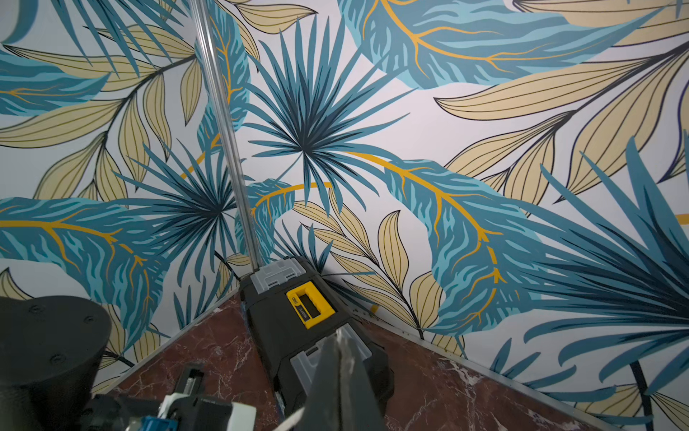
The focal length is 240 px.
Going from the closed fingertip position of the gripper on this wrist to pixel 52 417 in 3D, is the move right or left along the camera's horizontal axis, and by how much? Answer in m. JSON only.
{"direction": "left", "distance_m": 0.166}

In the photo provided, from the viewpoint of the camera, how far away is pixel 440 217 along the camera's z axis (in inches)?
21.47

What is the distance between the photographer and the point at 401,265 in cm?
64.2

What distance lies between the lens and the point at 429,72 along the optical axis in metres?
0.46

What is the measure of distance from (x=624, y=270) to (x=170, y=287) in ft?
3.48

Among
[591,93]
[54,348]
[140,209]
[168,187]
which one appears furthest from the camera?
[168,187]

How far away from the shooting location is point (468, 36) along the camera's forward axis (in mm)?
412

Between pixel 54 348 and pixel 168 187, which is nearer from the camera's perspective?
pixel 54 348

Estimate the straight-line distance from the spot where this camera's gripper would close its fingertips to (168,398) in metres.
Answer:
0.20

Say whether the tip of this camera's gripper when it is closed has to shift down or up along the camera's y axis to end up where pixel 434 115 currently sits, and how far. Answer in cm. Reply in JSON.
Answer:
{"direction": "up", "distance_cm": 22.9}

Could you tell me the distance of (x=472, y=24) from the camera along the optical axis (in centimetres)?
40.5

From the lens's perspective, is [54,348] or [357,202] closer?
[54,348]

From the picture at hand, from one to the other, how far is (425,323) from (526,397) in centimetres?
24.0

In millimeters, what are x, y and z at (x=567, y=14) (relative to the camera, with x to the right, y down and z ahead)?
(330, -264, 348)

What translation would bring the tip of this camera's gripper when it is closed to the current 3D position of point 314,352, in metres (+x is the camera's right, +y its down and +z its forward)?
(-0.046, 0.193, 0.356)

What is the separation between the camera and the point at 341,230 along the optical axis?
70.8cm

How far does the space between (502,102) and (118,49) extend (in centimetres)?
81.1

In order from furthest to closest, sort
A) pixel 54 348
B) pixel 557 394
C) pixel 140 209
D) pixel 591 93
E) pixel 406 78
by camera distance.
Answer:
pixel 140 209, pixel 557 394, pixel 406 78, pixel 591 93, pixel 54 348

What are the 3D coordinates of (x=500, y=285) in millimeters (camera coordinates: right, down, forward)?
(352, 149, 526)

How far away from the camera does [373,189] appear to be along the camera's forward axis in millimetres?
608

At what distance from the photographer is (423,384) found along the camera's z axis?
0.57 meters

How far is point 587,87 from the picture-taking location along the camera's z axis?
360 mm

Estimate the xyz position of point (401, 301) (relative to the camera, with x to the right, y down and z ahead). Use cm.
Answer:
(17.8, 23.8, 68.5)

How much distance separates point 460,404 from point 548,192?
449 mm

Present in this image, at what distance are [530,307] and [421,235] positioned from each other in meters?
0.26

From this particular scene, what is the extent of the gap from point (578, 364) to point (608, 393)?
6.9 cm

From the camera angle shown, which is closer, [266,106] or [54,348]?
[54,348]
